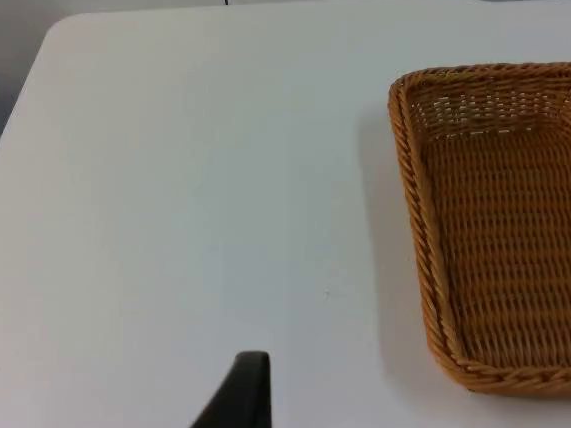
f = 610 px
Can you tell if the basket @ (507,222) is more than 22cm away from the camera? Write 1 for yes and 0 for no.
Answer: 1
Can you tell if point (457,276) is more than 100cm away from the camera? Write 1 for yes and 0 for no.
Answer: 0
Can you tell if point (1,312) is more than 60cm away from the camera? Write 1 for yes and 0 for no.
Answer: 0
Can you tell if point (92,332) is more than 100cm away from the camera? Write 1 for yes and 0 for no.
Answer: 0
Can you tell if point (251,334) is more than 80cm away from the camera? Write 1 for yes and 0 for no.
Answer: 0
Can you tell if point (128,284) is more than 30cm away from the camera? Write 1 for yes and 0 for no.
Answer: 1
